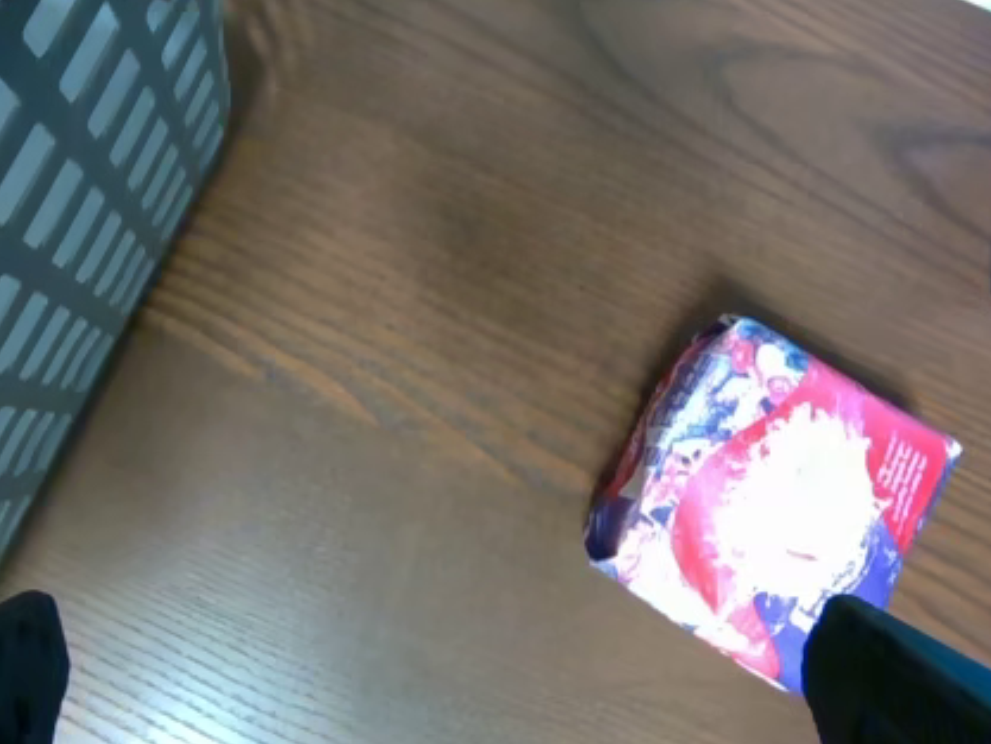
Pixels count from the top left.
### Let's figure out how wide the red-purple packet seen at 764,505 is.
12.4 centimetres

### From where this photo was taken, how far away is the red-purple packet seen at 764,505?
32.2 centimetres

